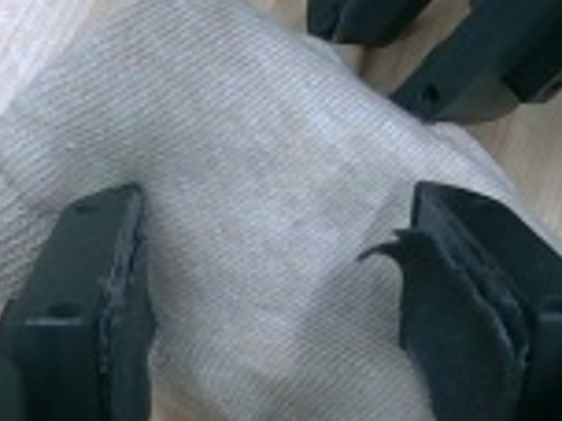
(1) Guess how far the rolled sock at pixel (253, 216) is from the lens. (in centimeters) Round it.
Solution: The camera is separated from the rolled sock at pixel (253, 216) by 11 centimeters.
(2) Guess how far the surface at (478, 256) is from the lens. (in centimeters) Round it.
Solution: The camera is separated from the surface at (478, 256) by 8 centimeters.
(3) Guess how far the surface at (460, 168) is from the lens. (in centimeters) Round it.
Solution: The camera is separated from the surface at (460, 168) by 10 centimeters.
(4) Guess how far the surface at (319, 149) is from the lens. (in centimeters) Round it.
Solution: The camera is separated from the surface at (319, 149) by 11 centimeters.
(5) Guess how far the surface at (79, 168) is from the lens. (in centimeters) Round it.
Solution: The camera is separated from the surface at (79, 168) by 10 centimeters.
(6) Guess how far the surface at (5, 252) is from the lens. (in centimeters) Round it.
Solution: The camera is separated from the surface at (5, 252) by 10 centimeters.
